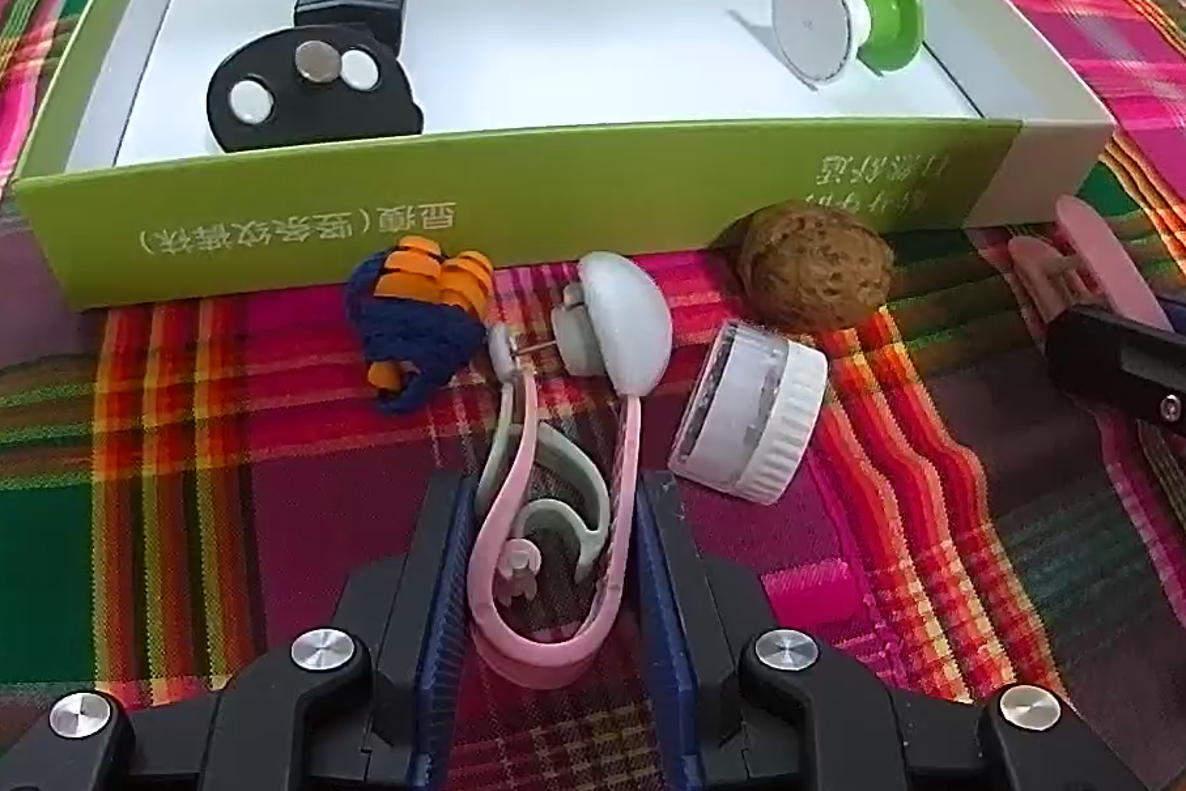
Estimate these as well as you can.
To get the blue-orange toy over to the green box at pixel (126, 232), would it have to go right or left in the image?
left
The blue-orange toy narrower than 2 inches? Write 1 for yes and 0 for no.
1
